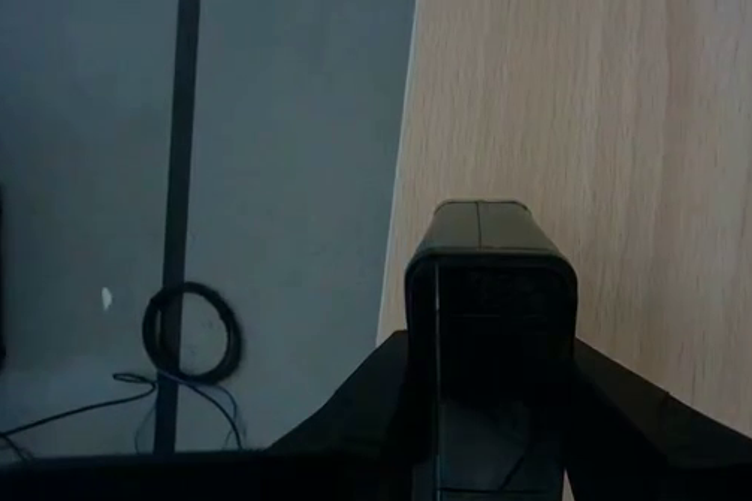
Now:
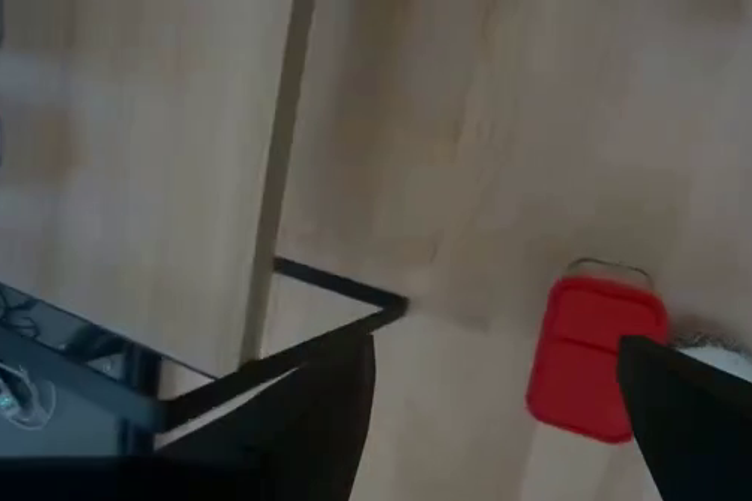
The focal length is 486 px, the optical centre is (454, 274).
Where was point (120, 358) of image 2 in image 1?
out of view
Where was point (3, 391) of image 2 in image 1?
out of view
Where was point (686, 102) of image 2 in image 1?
out of view
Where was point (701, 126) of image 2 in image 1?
out of view
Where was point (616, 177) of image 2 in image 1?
out of view
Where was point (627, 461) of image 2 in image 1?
out of view
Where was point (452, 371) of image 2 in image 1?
out of view
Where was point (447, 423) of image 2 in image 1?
out of view
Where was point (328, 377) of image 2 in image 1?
on the gripper
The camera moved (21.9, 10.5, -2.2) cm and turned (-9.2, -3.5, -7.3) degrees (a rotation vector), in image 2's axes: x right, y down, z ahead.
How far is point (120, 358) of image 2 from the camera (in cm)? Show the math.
In image 1: out of view, so can't triangulate
Depth by eye ≈ 37.9 cm
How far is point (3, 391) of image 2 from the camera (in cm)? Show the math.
In image 1: out of view, so can't triangulate
Depth by eye ≈ 43.5 cm
